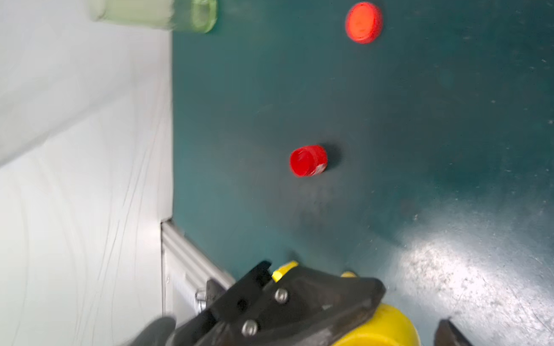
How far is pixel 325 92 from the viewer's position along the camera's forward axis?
1.076 feet

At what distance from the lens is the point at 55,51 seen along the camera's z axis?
49.4 cm

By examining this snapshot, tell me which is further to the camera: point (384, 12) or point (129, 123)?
point (129, 123)

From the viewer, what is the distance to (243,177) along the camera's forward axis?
469mm

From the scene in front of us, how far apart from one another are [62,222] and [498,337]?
68.1cm

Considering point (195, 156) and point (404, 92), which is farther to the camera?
point (195, 156)

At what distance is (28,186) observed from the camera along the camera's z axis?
53.8cm

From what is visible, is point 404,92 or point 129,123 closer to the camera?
point 404,92

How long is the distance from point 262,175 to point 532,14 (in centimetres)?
34.3

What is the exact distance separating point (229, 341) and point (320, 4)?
322 millimetres

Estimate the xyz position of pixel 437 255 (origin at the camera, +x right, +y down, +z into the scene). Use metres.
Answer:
(0.156, 0.075, 0.254)

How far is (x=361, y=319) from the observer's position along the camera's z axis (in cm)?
12.6

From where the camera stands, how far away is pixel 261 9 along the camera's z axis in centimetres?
38.8

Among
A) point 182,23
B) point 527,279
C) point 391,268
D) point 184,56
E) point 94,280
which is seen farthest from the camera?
point 94,280

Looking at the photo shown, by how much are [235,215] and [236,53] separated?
23.9 centimetres

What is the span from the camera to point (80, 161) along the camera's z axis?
1.861 ft

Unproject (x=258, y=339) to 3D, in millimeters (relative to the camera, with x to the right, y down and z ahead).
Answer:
(-7, 71, 133)

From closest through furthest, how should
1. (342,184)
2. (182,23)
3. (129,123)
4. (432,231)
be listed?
(432,231)
(342,184)
(182,23)
(129,123)

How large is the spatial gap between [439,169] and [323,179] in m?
0.139

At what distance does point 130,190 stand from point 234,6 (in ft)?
1.320

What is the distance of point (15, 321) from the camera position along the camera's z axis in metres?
0.602

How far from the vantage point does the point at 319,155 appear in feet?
1.079

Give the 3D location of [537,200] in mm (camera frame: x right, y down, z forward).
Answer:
(202, 20, 190)
